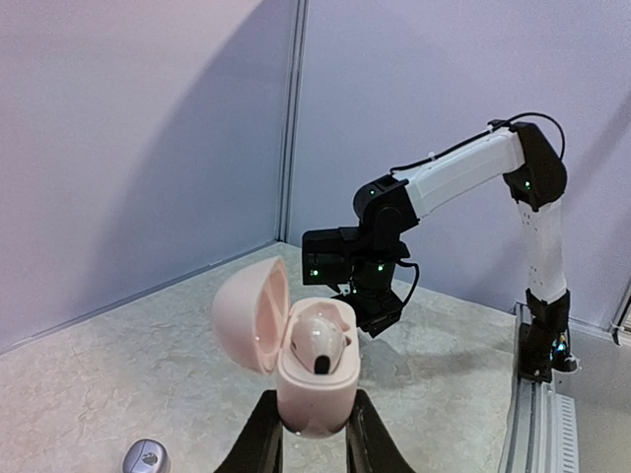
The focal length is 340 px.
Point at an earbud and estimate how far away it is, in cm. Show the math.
Pixel: (318, 342)
Edges: (292, 332), (340, 356)
Apparent size = sqrt((340 - 292)**2 + (356 - 332)**2) = 54 px
Physical size ~ 1.3 cm
Distance from the camera = focal length * physical size / apparent size = 340 * 1.3 / 54 = 8.2 cm
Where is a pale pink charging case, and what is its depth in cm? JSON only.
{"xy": [252, 315], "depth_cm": 7.3}
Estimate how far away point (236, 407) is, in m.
0.409
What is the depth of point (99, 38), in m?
0.446
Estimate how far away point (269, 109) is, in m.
0.901
